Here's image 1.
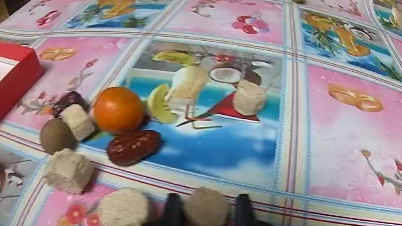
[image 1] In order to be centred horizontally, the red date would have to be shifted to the right.
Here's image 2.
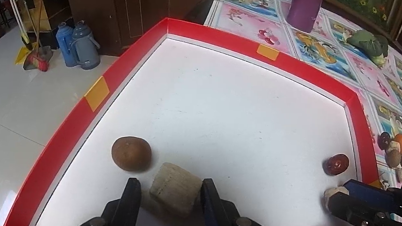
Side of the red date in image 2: right.
